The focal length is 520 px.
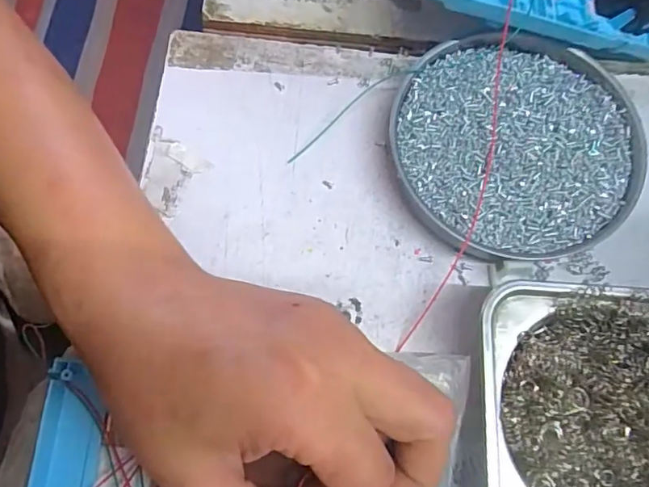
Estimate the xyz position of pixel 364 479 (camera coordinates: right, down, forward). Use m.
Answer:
(0.012, 0.073, 0.160)

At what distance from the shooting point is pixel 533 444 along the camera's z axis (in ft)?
0.753

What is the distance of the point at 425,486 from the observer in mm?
180

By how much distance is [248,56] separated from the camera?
0.322m

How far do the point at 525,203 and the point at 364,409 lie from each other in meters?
0.170

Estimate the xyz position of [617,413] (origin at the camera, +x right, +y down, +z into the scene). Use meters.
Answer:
(0.129, 0.075, 0.228)

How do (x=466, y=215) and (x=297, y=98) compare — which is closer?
(x=466, y=215)

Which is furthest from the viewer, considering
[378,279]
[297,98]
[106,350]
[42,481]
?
[297,98]

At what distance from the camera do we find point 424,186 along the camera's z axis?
0.290 metres

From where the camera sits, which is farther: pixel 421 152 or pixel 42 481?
pixel 421 152

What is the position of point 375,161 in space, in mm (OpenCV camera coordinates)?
(30, -48, 307)

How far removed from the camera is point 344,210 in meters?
0.295

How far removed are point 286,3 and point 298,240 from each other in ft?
0.492

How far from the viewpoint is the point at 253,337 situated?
166 mm

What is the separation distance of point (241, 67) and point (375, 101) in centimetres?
8.5

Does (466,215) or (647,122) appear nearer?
(466,215)

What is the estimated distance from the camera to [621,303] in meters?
0.241

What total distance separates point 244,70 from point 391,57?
9.2 cm

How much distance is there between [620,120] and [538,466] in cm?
19.3

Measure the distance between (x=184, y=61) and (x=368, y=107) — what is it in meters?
0.116

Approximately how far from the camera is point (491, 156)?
0.298m

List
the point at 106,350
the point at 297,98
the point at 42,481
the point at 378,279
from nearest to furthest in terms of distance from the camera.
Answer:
1. the point at 106,350
2. the point at 42,481
3. the point at 378,279
4. the point at 297,98

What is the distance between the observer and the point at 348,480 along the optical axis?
15.9cm
